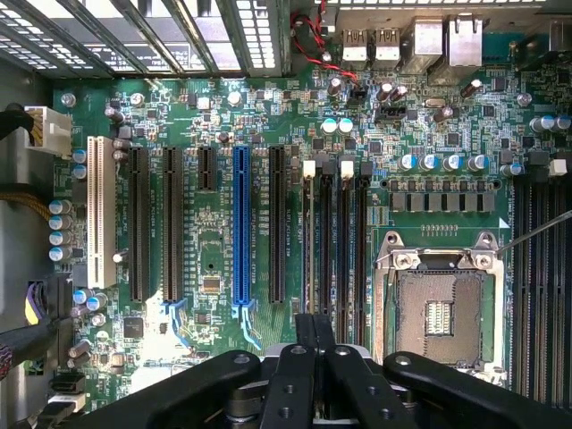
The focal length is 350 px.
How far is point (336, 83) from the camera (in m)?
0.195
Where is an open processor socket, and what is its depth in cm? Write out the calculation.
Pixel: (442, 316)
Opposite edges: (374, 308), (503, 307)
Apparent span = √((503 − 374)² + (308 − 307)²) = 129 px
Actual span ≈ 7.7 cm
Distance from the camera = focal length × actual span / apparent span = 350 × 7.7 / 129 = 20.9 cm
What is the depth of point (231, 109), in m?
0.209
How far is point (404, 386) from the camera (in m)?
0.096
